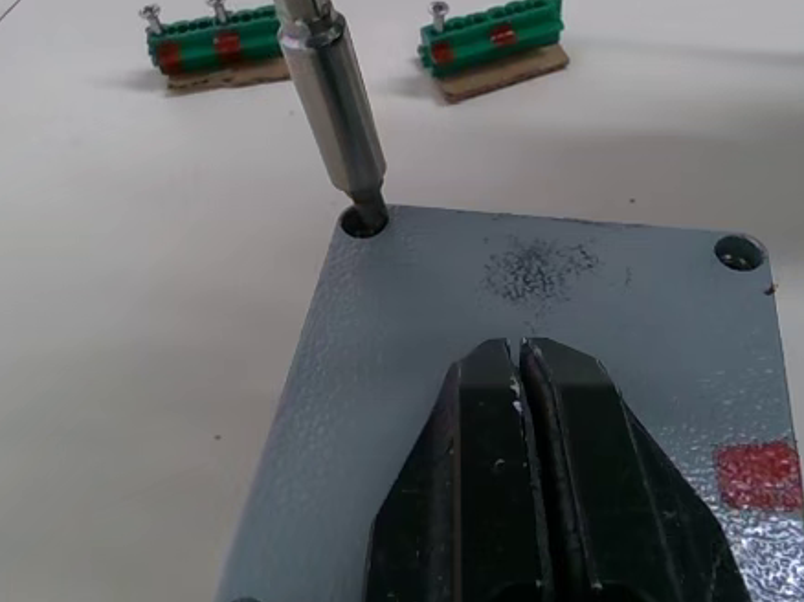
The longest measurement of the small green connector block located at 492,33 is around 0.048 m.
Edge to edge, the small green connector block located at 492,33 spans 0.015 m.
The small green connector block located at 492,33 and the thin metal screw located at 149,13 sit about 0.111 m from each other.
